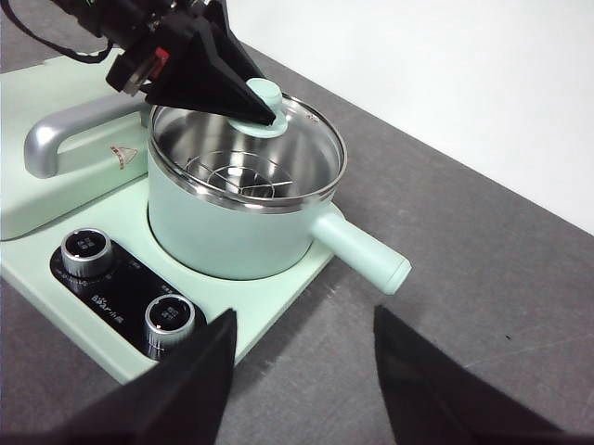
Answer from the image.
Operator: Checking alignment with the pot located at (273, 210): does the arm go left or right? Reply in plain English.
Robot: Easy: left.
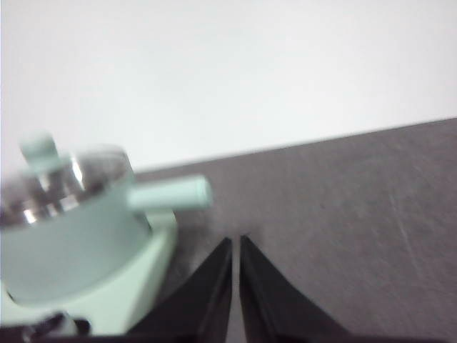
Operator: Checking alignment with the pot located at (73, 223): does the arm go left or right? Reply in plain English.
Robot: Easy: left.
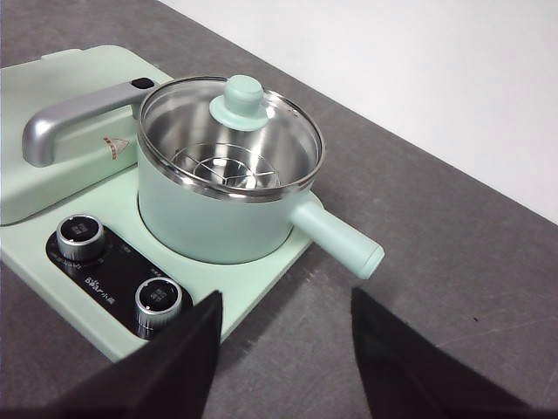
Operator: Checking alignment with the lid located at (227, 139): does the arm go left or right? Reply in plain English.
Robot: Easy: left.
